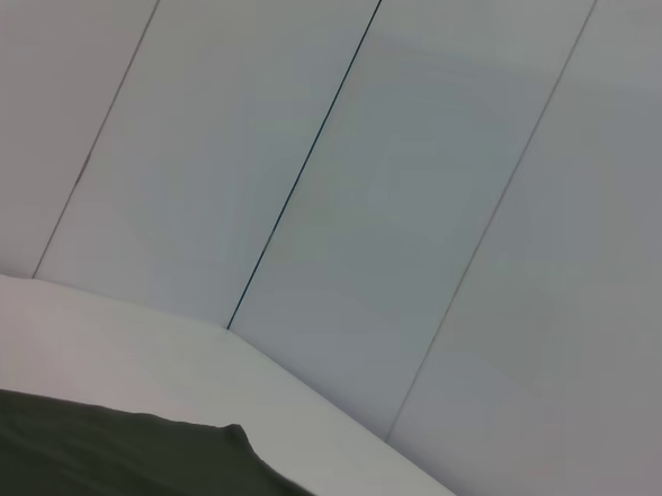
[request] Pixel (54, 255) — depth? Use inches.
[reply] About 39.7 inches
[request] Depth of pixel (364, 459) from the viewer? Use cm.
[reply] About 90.6 centimetres
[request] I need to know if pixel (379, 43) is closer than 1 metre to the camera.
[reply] No
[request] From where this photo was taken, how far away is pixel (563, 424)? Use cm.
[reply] About 92.4 centimetres
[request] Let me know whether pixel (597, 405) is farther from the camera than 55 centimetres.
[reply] Yes
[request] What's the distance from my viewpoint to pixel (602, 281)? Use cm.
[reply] About 94.2 centimetres
